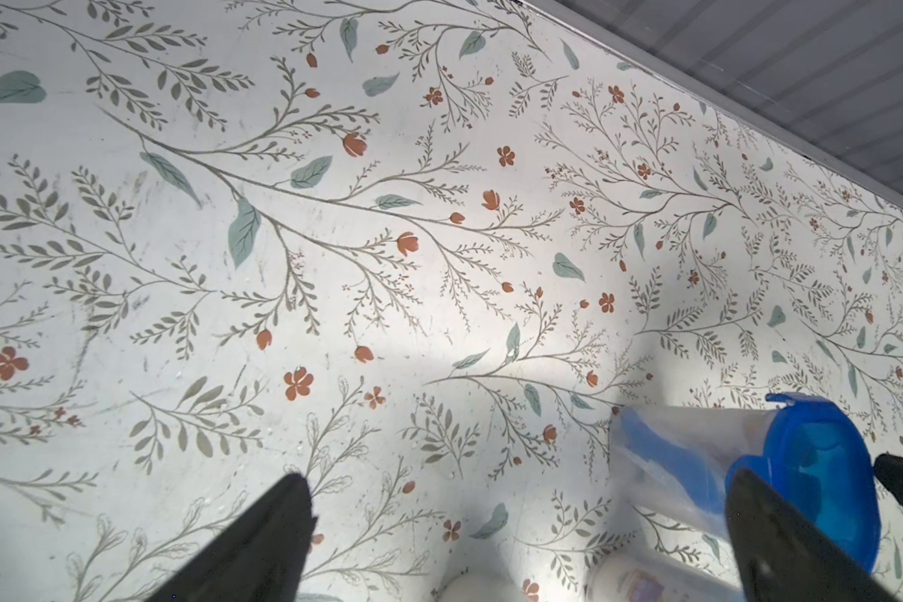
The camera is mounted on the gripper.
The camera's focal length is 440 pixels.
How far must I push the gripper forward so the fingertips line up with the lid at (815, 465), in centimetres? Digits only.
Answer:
9.2
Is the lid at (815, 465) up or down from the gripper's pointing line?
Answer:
down
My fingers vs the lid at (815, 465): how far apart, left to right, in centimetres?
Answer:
15.8 to the right
